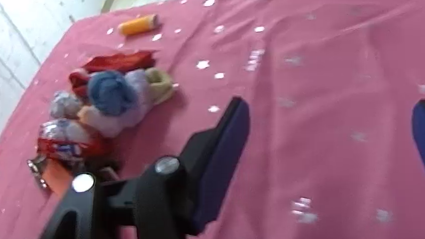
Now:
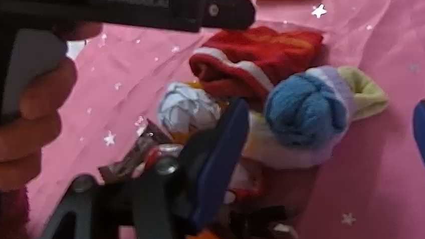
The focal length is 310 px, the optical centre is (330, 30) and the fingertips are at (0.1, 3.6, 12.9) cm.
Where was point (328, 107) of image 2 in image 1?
[117, 86]
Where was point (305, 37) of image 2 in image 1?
[139, 55]
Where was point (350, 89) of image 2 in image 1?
[148, 81]
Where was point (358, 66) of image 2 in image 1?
[167, 69]
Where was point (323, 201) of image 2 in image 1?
[135, 156]
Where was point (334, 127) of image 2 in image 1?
[125, 99]
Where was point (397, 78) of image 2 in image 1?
[190, 73]
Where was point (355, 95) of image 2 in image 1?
[151, 85]
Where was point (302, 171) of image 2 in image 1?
[124, 137]
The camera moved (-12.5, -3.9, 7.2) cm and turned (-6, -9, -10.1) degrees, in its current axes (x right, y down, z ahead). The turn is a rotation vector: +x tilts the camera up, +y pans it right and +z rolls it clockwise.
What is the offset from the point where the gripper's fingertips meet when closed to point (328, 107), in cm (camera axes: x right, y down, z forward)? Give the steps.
In image 1: (117, 86)
Lens distortion: too large to triangulate
Depth by eye ≈ 13.2 cm
Right of the camera = (x − centre x) × depth / focal length = (328 − 330) × 13.2 / 310 = -0.1 cm
Down from the camera = (y − centre y) × depth / focal length = (107 − 30) × 13.2 / 310 = 3.3 cm
From the fingertips = (right, down, depth) − fingertips = (-0.1, 3.3, 13.2) − (0.1, 3.6, 12.9) = (-0.2, -0.3, 0.3) cm
Is that point where the fingertips would close? yes
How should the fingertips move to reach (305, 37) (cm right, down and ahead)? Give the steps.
In image 1: (139, 55)
Lens distortion: too large to triangulate
Depth by eye ≈ 21.2 cm
Right of the camera = (x − centre x) × depth / focal length = (305 − 330) × 21.2 / 310 = -1.7 cm
Down from the camera = (y − centre y) × depth / focal length = (37 − 30) × 21.2 / 310 = 0.5 cm
From the fingertips = (right, down, depth) − fingertips = (-1.7, 0.5, 21.2) − (0.1, 3.6, 12.9) = (-1.8, -3.1, 8.3) cm
Is that point where the fingertips would close? no
